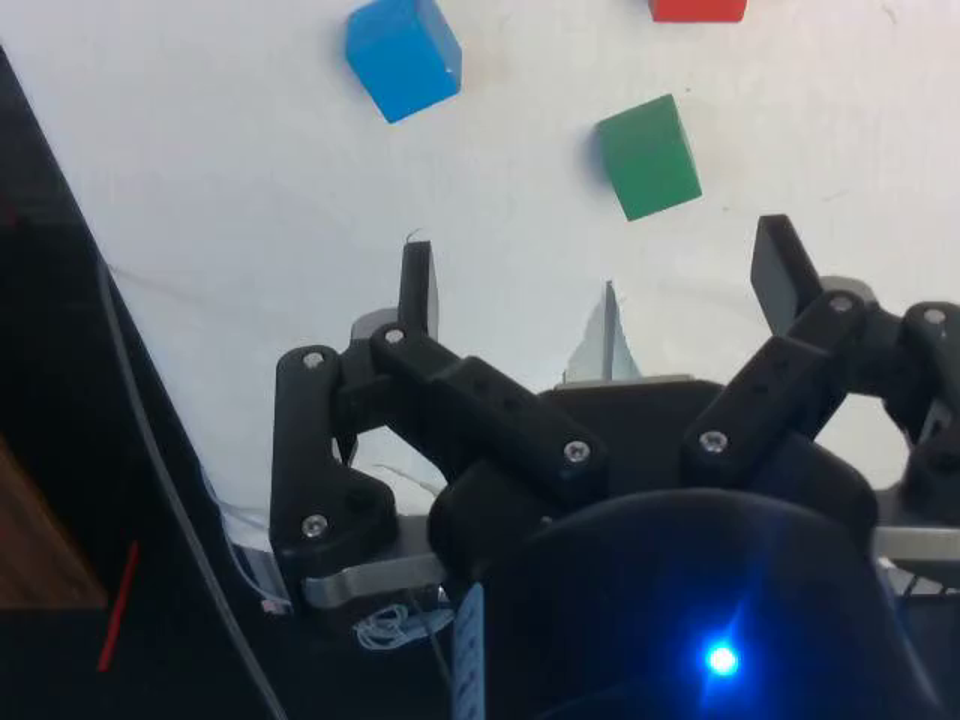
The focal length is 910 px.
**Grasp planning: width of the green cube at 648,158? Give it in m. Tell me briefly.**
The width across the green cube at 648,158 works out to 0.050 m.

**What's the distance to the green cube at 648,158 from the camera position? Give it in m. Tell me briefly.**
The z-distance from the camera to the green cube at 648,158 is 0.565 m.

